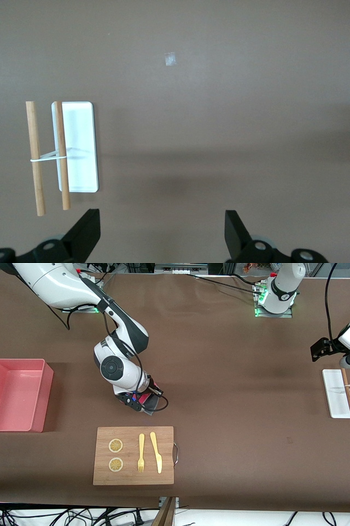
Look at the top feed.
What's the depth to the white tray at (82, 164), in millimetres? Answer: The depth is 558 millimetres.
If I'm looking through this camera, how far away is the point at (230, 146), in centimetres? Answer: Roughly 53.5 centimetres.
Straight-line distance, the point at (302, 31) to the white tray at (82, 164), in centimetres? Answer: approx 63.7 centimetres
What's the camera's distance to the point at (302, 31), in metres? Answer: It's 0.494 metres away.
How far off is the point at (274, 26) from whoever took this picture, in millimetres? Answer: 496 millimetres, roughly.
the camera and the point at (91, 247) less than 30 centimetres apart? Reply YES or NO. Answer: YES.
